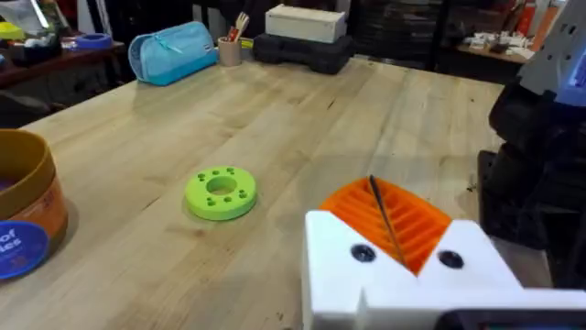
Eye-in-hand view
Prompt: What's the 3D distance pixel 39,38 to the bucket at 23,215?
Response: about 105.6 centimeters

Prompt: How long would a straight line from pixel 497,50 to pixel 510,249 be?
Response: about 168.5 centimeters

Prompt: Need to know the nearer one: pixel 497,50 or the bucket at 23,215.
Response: the bucket at 23,215

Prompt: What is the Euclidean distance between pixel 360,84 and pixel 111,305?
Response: about 65.8 centimeters

